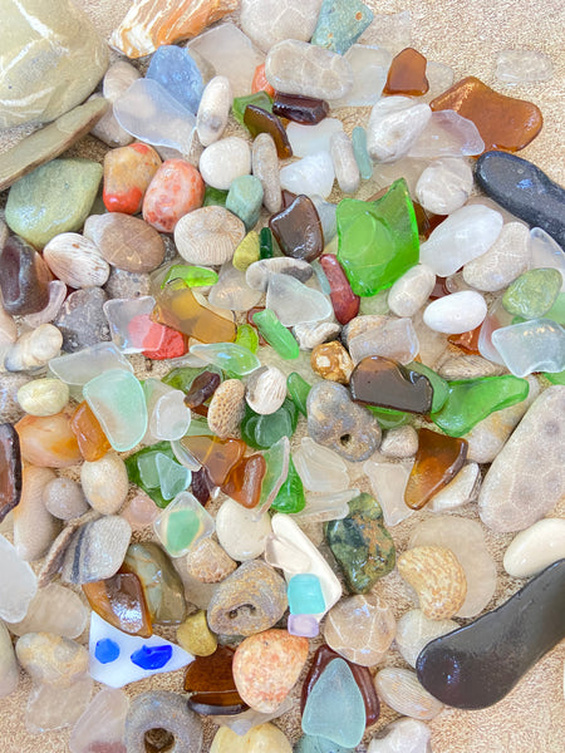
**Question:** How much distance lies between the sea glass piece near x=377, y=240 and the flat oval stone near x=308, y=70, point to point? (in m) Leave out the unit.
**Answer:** 0.060

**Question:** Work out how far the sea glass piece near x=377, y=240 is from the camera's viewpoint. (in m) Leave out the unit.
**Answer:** 0.327

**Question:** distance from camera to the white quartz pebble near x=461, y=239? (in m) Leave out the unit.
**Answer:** 0.329

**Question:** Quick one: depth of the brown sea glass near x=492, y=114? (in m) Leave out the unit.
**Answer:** 0.339

